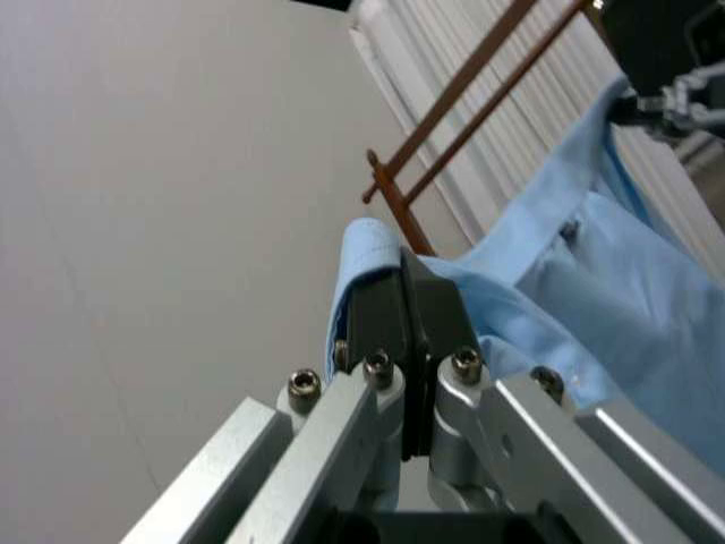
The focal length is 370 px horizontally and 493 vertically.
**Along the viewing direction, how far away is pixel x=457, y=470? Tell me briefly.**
Looks like 0.102 metres.

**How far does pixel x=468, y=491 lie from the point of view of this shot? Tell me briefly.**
Roughly 0.102 metres.

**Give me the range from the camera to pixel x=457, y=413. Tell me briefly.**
I'd say 0.095 metres.

